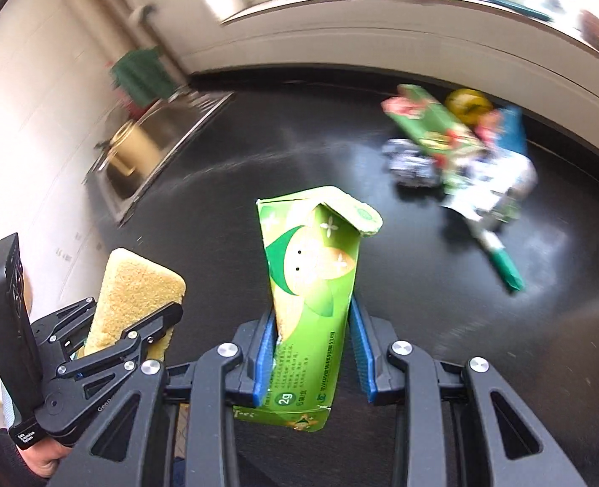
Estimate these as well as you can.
I want to know how far the point at (151, 154) is from the point at (209, 338). Answer in metres.
Answer:
0.534 metres
ok so the point at (196, 284) and the point at (140, 250), which one is further away from the camera in this shot
Answer:
The point at (140, 250)
How far is the point at (301, 122) from me, looking through this camera? Answer in metres.
Answer:
0.388 metres
Which is the more faraway one, the point at (151, 154) or the point at (209, 338)?
Answer:
The point at (151, 154)
Relative to the camera, is the point at (286, 291) nearer than the point at (417, 240)? Answer yes or no.
Answer:
Yes
If you stretched a string from the point at (301, 122) straight to the point at (140, 250), how long would it be? Answer in metres.
Answer:
0.352 metres
Calculate the distance from the point at (196, 284) to the point at (417, 240). Answer in metres.
Answer:
0.270 metres
